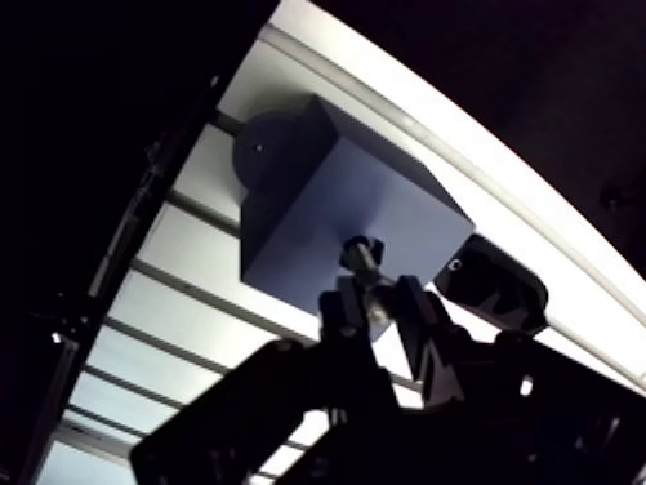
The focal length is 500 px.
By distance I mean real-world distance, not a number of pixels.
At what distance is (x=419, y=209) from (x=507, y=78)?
1.175m

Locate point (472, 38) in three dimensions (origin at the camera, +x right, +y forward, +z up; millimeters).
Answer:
(383, 1135, 514)

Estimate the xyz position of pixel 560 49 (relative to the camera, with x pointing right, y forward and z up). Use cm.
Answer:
(65.9, 117.5, 52.7)

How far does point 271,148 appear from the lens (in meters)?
0.240

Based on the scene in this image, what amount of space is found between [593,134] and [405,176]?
55.05 inches

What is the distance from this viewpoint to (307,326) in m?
0.315

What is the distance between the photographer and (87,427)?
0.341 metres

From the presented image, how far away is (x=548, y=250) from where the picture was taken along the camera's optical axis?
31.2 cm

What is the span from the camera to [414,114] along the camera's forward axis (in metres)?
0.253

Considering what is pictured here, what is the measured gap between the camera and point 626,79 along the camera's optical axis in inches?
48.52

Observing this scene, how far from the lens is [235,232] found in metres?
0.277

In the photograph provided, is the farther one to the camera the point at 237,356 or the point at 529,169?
the point at 237,356

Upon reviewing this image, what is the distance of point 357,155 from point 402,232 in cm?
4.0

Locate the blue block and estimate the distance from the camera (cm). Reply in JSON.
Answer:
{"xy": [320, 192], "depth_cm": 19.1}

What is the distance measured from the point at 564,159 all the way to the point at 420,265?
1339mm

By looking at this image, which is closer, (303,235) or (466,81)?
(303,235)

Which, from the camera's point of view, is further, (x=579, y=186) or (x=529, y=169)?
(x=579, y=186)

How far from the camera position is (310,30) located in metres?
0.223
